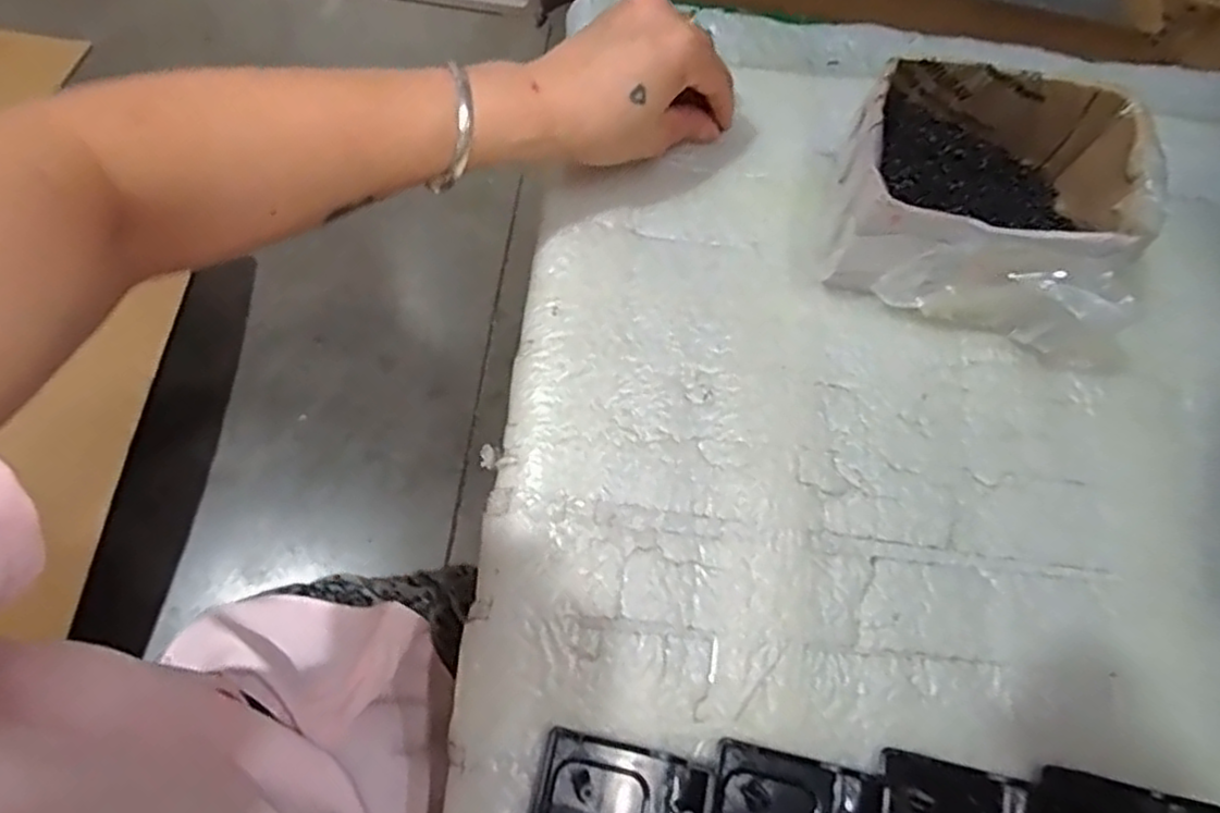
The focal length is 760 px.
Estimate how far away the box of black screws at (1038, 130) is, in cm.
37.0
